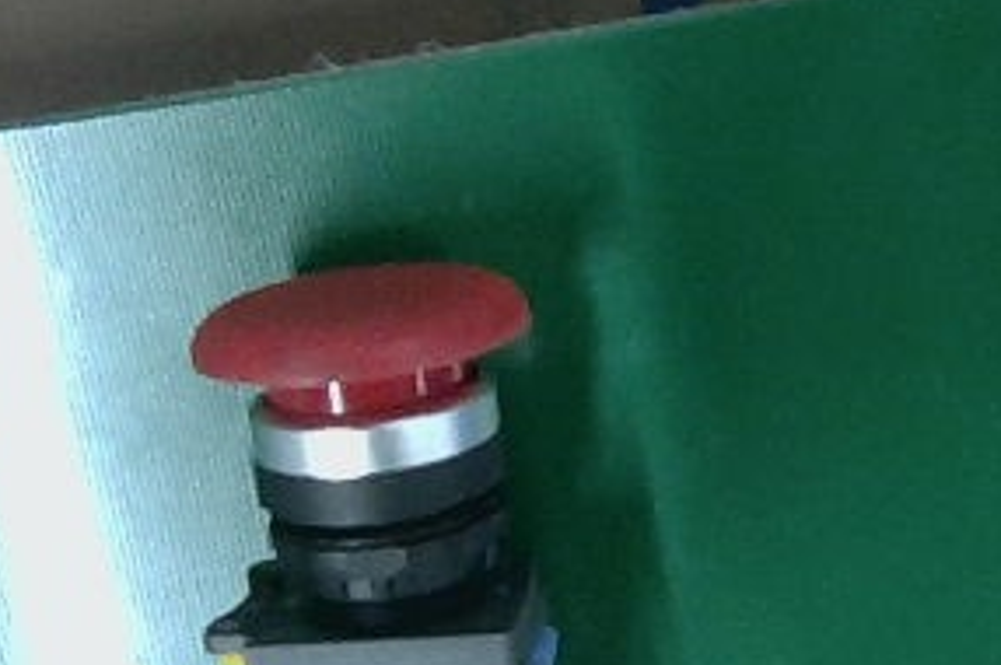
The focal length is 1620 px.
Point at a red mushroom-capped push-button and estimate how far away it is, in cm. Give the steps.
Location: (351, 348)
Opposite edges: (194, 366), (527, 324)
Size in pixels = sqrt((527 - 194)^2 + (366 - 324)^2) = 336 px
Physical size ≈ 3.9 cm
Depth = focal length * physical size / size in pixels = 1620 * 3.9 / 336 = 18.8 cm
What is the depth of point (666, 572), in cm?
21.2
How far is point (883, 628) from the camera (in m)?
0.212
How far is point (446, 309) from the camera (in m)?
0.185
